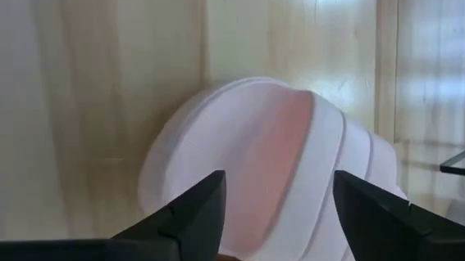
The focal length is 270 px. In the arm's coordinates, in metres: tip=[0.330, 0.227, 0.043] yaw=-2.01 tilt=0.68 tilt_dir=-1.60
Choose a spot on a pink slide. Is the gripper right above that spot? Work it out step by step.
Pink slide: at (256, 128)
Where the gripper would land: (234, 164)
Gap right in the picture ≈ 0.011 m
Gap up in the picture ≈ 0.019 m
Picture right, in the arm's axes = (cos(yaw), sin(yaw)) = (cos(-2.01), sin(-2.01)) = (-0.425, -0.905)
Picture up, in the arm's axes = (-sin(yaw), cos(yaw)) = (0.905, -0.425)
Move = gap right × picture right + gap up × picture up = 0.011 × (-0.425, -0.905) + 0.019 × (0.905, -0.425) = (0.013, -0.018) m
Target = tip + move = (0.330, 0.227) + (0.013, -0.018) = (0.343, 0.209) m
Distance to move = √(0.013² + (-0.018)²) = 0.022 m
Lined up (within 0.02 m)? 0.022 ≥ 0.02, so no
